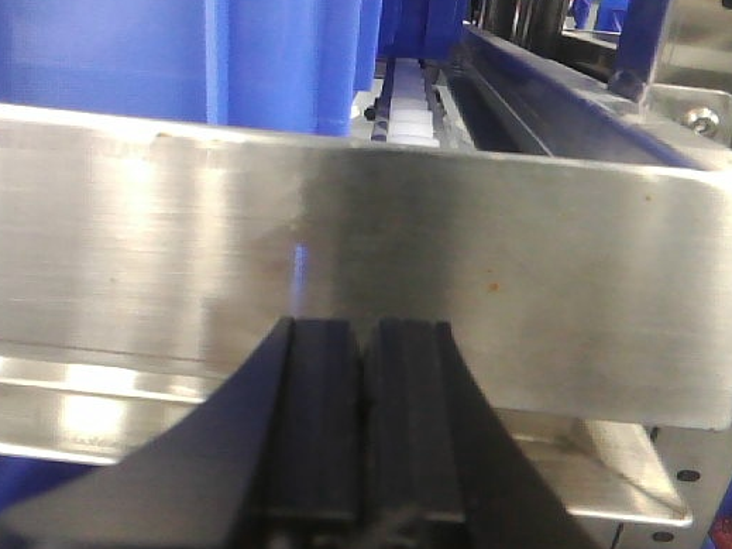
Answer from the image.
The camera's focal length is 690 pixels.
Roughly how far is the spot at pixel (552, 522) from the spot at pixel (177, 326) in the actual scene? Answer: 13.7 cm.
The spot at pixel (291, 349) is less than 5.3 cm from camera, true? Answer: No.
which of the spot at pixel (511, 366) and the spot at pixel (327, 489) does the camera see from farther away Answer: The spot at pixel (511, 366).
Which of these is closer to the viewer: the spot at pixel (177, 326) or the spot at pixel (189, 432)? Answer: The spot at pixel (189, 432).
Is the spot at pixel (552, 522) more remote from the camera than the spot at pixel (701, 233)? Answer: No.
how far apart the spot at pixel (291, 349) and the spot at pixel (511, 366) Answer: 9.6 cm.
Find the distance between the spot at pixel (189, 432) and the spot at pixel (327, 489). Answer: 1.7 cm.
